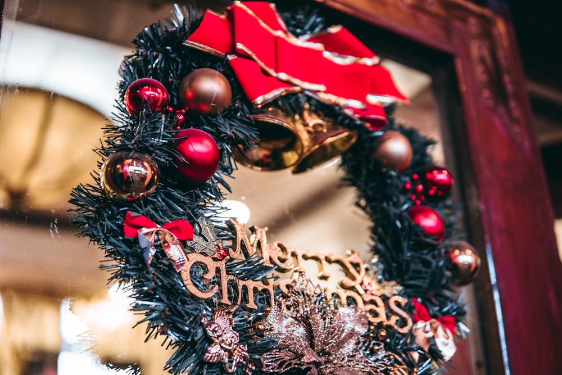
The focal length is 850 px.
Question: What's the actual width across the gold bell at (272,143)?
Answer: 6.0 cm

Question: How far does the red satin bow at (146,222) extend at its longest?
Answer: 5.6 cm

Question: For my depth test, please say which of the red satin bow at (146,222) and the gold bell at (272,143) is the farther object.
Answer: The gold bell

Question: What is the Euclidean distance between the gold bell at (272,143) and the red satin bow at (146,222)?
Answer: 19.1 cm

